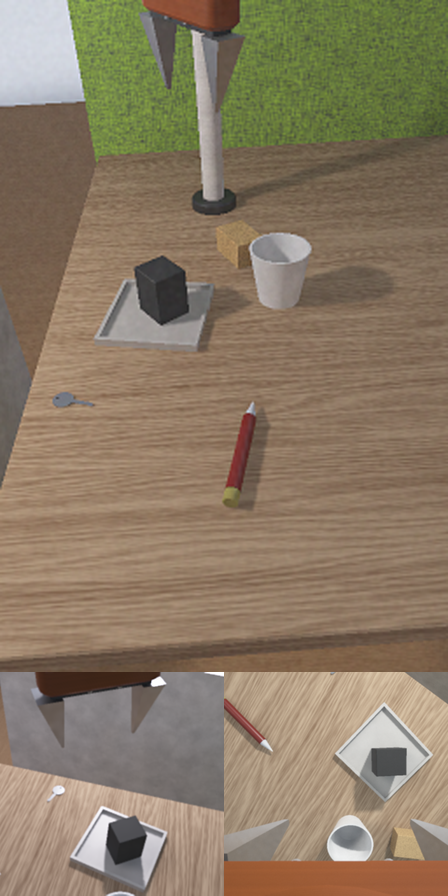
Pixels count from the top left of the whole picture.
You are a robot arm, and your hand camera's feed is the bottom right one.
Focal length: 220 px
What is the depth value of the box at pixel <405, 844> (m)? Approximately 0.462 m.
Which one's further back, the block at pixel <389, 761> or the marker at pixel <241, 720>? Farther: the marker
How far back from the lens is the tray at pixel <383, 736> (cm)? Somewhere near 46.1 cm.
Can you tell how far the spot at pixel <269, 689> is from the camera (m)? It's roughly 0.458 m from the lens.
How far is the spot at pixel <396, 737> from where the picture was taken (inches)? Close to 18.1 in.
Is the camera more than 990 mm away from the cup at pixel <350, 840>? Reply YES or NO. NO
